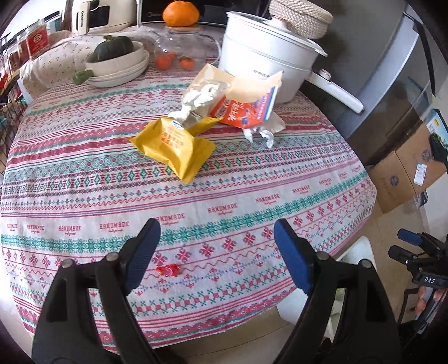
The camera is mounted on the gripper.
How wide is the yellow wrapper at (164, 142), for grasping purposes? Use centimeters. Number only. 5.4
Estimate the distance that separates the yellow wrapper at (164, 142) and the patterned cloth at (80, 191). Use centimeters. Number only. 14.2
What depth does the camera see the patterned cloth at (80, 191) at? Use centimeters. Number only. 18.5
